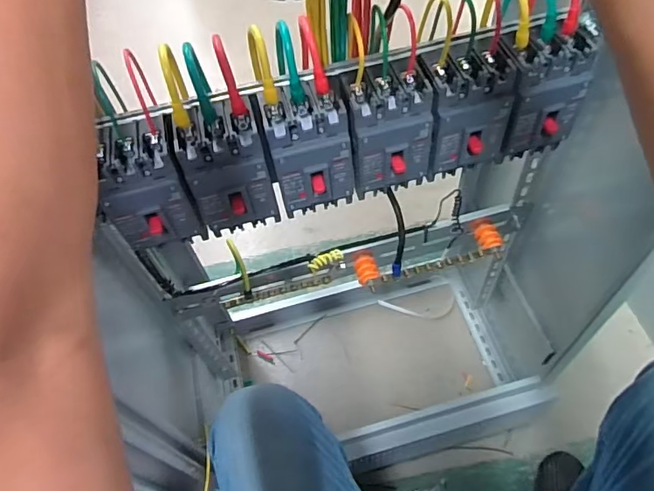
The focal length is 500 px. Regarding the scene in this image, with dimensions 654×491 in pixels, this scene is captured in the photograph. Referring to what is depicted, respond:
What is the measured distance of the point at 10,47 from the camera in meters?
0.189

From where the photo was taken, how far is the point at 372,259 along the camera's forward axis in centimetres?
74.9

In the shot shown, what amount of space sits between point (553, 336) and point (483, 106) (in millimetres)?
501

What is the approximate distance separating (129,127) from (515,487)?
3.005ft

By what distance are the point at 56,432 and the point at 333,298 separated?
1025 millimetres

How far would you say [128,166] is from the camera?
45.2 centimetres

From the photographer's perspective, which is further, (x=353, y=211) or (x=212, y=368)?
(x=353, y=211)

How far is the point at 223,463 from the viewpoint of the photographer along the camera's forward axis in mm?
588

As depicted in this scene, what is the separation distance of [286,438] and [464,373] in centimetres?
58.8

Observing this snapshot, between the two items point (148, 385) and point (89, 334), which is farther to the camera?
point (148, 385)

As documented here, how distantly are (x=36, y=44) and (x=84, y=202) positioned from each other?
66 millimetres

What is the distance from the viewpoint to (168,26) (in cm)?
198.3

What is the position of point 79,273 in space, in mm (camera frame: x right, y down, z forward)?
(-109, 13, 220)

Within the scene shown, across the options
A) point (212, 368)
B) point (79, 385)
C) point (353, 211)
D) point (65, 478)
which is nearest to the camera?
point (65, 478)

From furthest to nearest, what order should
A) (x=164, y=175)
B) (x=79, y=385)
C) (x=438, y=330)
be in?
1. (x=438, y=330)
2. (x=164, y=175)
3. (x=79, y=385)

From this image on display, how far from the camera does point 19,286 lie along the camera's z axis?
19.1 cm

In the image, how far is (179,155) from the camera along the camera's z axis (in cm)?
44.6

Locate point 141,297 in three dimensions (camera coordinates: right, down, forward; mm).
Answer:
(-257, 72, 689)

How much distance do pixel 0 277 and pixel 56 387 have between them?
0.048 metres

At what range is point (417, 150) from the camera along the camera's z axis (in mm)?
501

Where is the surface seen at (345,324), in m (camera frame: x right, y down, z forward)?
(0.043, 0.181, 1.138)

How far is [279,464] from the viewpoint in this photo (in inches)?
22.26

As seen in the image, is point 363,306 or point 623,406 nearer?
point 623,406
